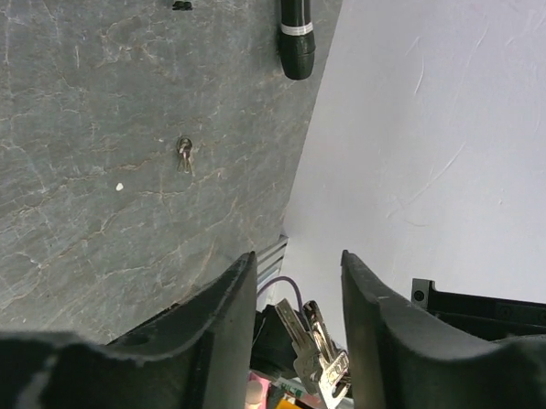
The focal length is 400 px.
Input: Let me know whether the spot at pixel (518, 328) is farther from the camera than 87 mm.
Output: yes
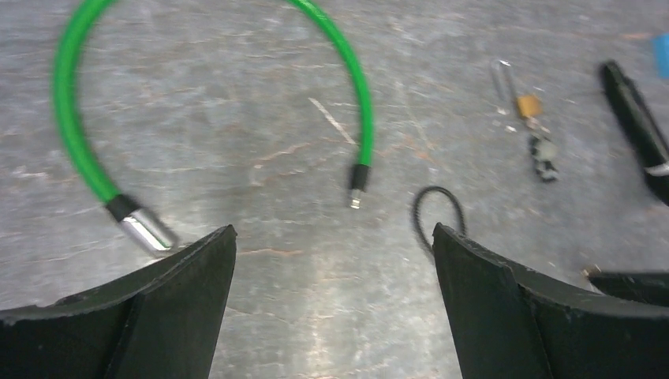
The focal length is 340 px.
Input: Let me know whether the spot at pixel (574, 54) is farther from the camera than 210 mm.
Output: yes
